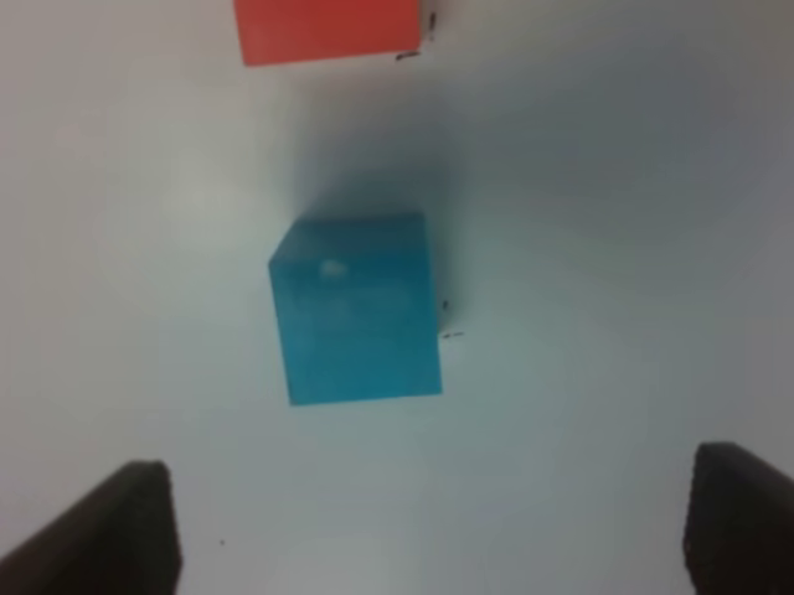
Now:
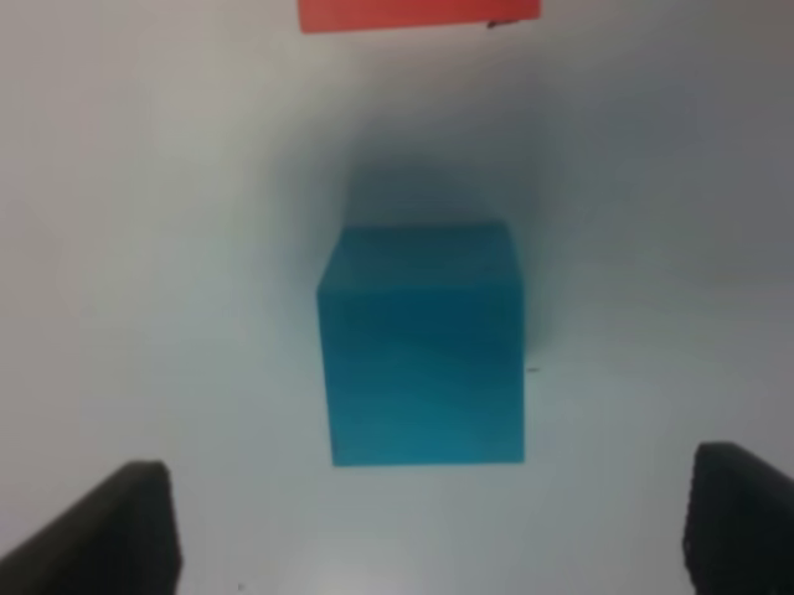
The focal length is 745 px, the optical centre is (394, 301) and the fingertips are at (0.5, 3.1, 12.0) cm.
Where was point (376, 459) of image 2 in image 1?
[324, 398]
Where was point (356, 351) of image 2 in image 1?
[303, 310]
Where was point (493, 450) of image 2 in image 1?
[415, 385]
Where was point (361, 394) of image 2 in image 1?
[309, 345]
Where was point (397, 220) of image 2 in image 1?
[336, 213]
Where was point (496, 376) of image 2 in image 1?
[414, 324]
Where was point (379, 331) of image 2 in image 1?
[319, 293]
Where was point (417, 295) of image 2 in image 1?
[348, 262]
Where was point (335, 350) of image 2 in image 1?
[286, 309]
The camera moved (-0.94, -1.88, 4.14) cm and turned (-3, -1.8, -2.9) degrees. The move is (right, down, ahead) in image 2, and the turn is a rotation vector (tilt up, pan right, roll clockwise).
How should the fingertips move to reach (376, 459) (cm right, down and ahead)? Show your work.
Match in image 1: (324, 398)
Lens distortion: small
Without the rotation = (324, 398) rotated by (3, 1.8, 2.9) degrees = (344, 355)
Disparity in y = 355 - 459 = -104 px
Pixels from centre = 355 - 301 = 54 px
Depth = (focal length * move down - pixels from centre * move ahead) / disparity = (745 * (-1.88) - 54 * 4.14) / (-104) = (-1400.6 - 223.56) / (-104) = -1624.16 / (-104) = 15.6 cm
Right of the camera = (x - centre x) * depth / focal length = (376 - 394) * 15.6 / 745 = -0.4 cm
Down from the camera = (y - centre y) * depth / focal length = (459 - 301) * 15.6 / 745 = 3.3 cm
From the fingertips = (right, down, depth) - fingertips = (-0.4, 3.3, 15.6) - (0.5, 3.1, 12.0) = (-0.9, 0.2, 3.6) cm
Is that point where the fingertips would close? no
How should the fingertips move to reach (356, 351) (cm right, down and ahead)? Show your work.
Match in image 1: (303, 310)
Lens distortion: small
Without the rotation = (303, 310) rotated by (3, 1.8, 2.9) degrees = (327, 267)
Disparity in y = 267 - 351 = -84 px
Pixels from centre = 267 - 301 = -34 px
Depth = (focal length * move down - pixels from centre * move ahead) / disparity = (745 * (-1.88) - (-34) * 4.14) / (-84) = (-1400.6 - (-140.76)) / (-84) = -1259.84 / (-84) = 15.0 cm
Right of the camera = (x - centre x) * depth / focal length = (356 - 394) * 15.0 / 745 = -0.8 cm
Down from the camera = (y - centre y) * depth / focal length = (351 - 301) * 15.0 / 745 = 1.0 cm
From the fingertips = (right, down, depth) - fingertips = (-0.8, 1.0, 15.0) - (0.5, 3.1, 12.0) = (-1.3, -2.1, 3.0) cm
Is that point where the fingertips would close? no
